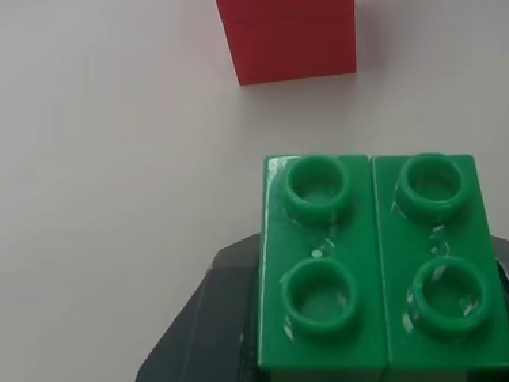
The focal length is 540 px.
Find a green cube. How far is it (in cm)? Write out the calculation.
Location: (321, 343)
Edges: (259, 287), (379, 287)
Span in pixels = 379 - 259 = 120 px
Physical span ≈ 1.6 cm
Distance = focal length · physical span / span in pixels = 540 · 1.6 / 120 = 7.2 cm
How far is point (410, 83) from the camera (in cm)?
13.6
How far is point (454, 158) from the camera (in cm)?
7.8
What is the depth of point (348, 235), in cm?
7.4
